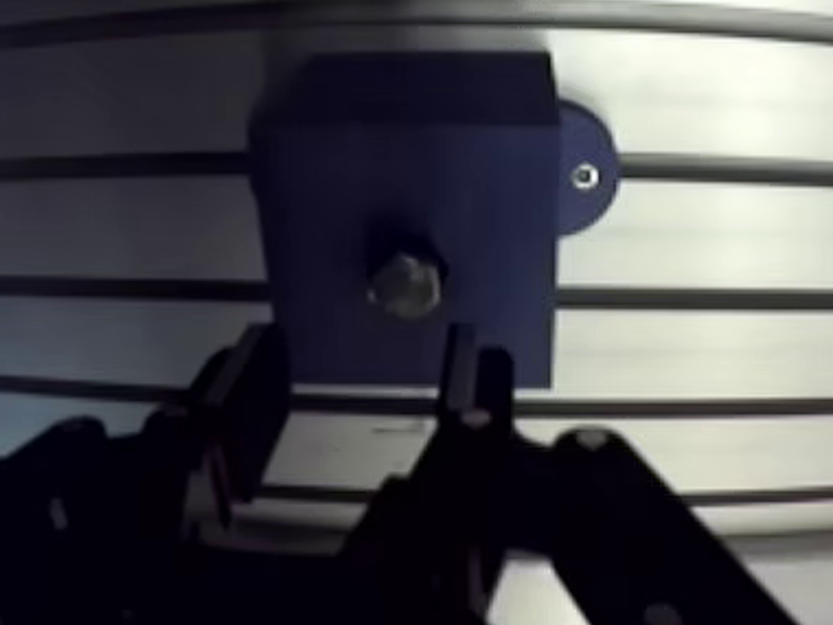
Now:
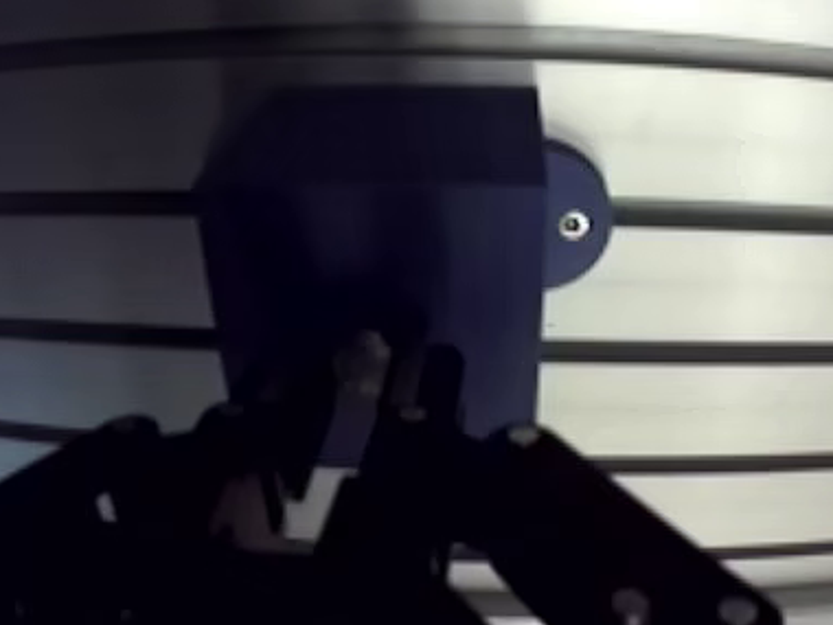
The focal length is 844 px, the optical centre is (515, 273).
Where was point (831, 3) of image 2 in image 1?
out of view
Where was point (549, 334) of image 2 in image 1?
[563, 281]
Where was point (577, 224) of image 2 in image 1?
[588, 176]
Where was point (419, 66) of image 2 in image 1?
[443, 35]
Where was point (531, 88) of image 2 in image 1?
[545, 53]
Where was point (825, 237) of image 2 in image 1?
[817, 190]
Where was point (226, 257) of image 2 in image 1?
[275, 199]
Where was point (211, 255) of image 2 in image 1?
[261, 197]
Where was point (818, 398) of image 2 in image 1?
[816, 343]
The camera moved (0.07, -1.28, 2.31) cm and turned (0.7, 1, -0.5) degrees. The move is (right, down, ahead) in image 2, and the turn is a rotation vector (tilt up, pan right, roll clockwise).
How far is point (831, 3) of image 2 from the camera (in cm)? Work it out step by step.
In image 1: out of view, so can't triangulate
Depth by eye ≈ 21.5 cm
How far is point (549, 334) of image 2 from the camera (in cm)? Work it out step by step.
In image 1: (563, 281)
Lens distortion: small
Without the rotation = (563, 281) rotated by (-0.7, -1, 0.5) degrees = (548, 292)
Parallax in y = 292 - 334 = -42 px
Pixels from centre = 292 - 273 = 19 px
Depth = (focal length · move down - pixels from centre · move ahead) / parallax = (844 · (-1.28) - 19 · 2.31) / (-42) = (-1080.32 - 43.89) / (-42) = -1124.21 / (-42) = 26.8 cm
